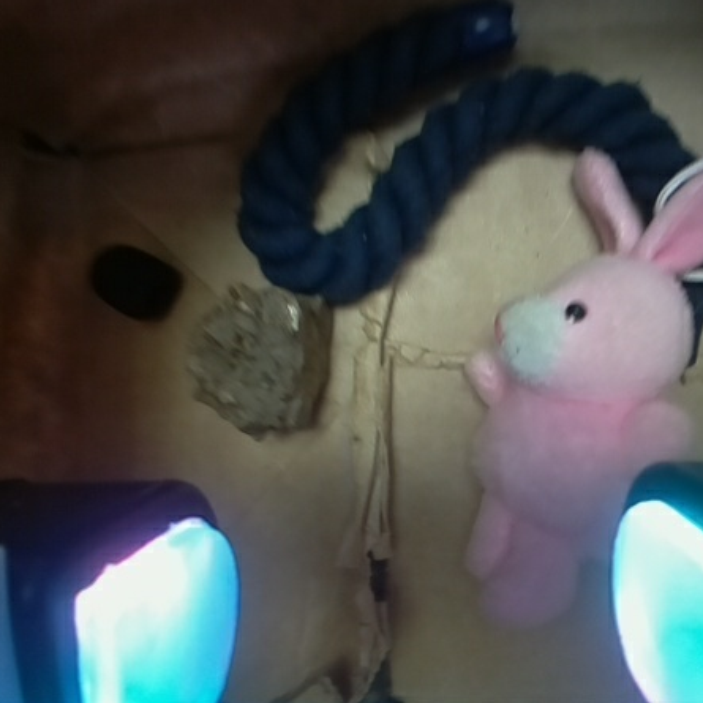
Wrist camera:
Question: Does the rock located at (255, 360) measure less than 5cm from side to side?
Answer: yes

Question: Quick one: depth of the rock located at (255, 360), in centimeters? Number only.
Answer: 11.4

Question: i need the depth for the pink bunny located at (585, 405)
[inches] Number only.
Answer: 4.0

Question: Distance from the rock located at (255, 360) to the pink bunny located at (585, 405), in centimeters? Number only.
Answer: 7.0

